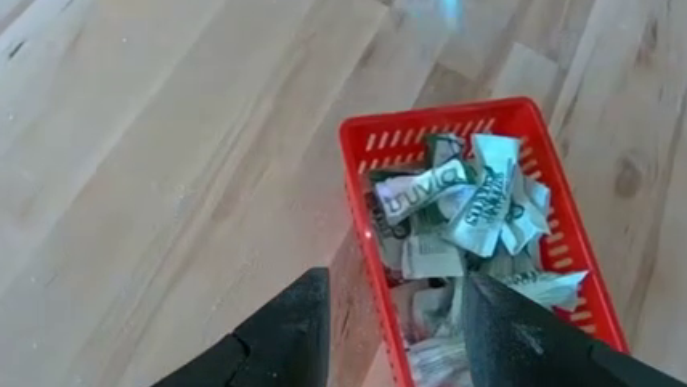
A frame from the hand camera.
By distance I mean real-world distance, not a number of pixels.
distance between the spot at (58, 336) and the spot at (477, 309): 23.1 centimetres
distance between the spot at (73, 228) and the spot at (0, 251): 3.4 centimetres
distance between the spot at (124, 132) and the spot at (361, 285): 15.7 centimetres
farther one between the spot at (361, 285) and the spot at (71, 386): the spot at (361, 285)
the spot at (477, 309) observed depth: 9.4 centimetres
lens-to-spot at (73, 228) distance: 26.9 centimetres
viewer distance to the spot at (0, 251): 25.9 centimetres
